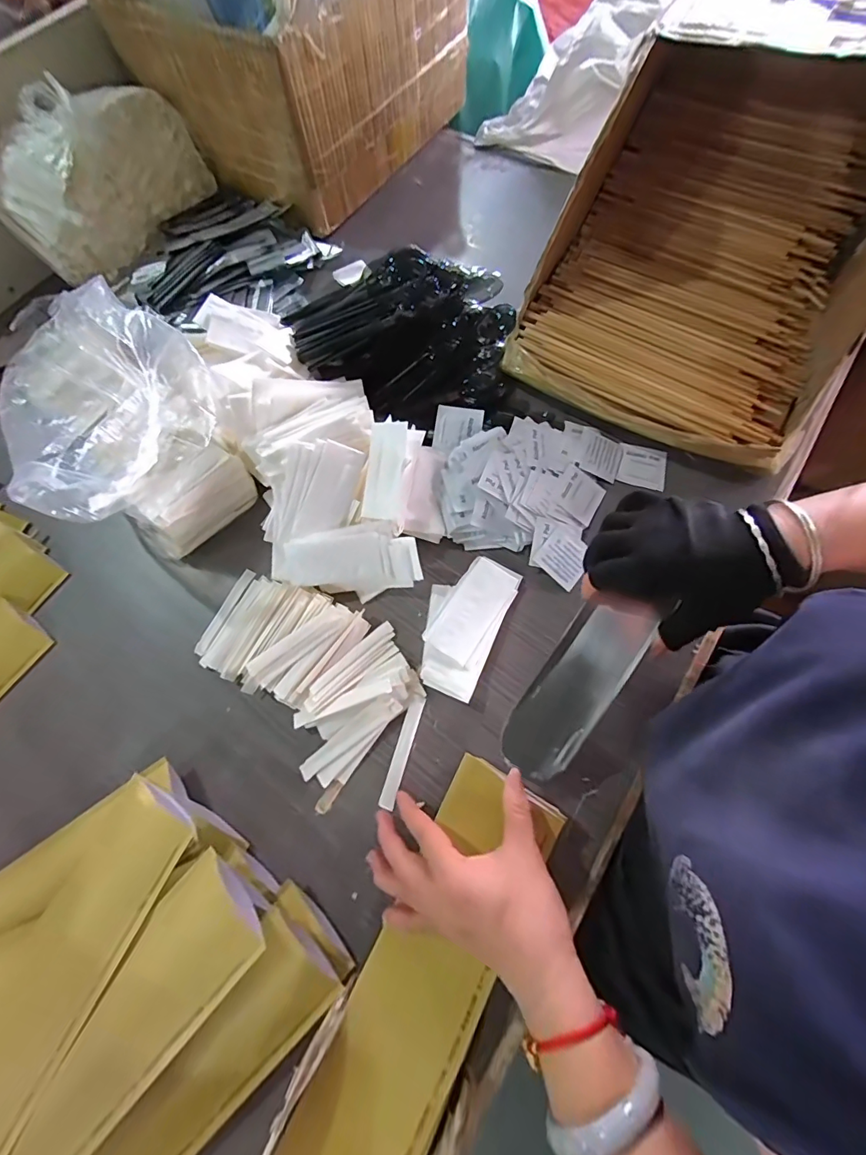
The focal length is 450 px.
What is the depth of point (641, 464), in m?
0.48
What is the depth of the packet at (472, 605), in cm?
42.8
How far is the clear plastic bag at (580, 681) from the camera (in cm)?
36.1
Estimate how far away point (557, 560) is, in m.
0.45
